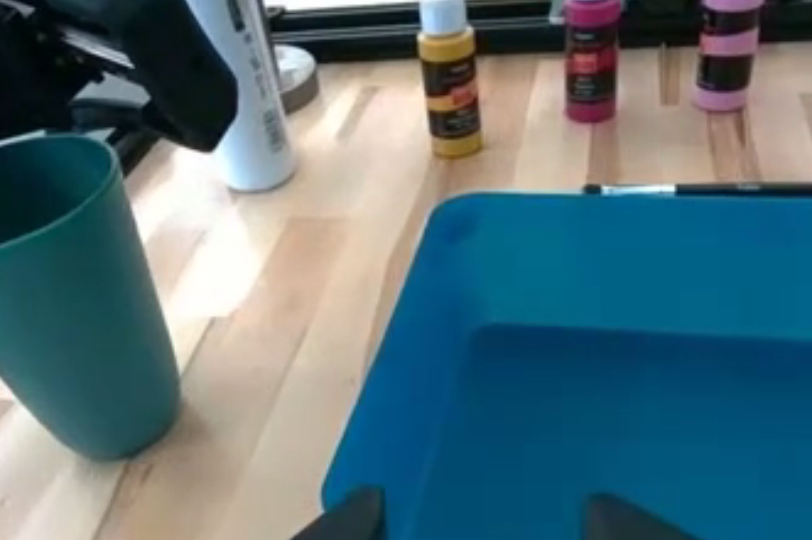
If you scatter-plot the objects' pixel coordinates on matplotlib's default y-up axes without inverting them, which of the tall white bottle @ 253,153 or the dark teal cup is plotted higher? Answer in JSON.
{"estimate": "the dark teal cup"}
Would the tall white bottle @ 253,153 take up more of the picture if it were relocated to the dark teal cup's position? Answer in JSON.
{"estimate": "yes"}
Would it be wrong to say the dark teal cup is in the left half of the picture? Answer in JSON.
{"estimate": "no"}
If you covered the left half of this photo with your hand, would most of the dark teal cup still be visible? Answer in JSON.
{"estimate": "no"}
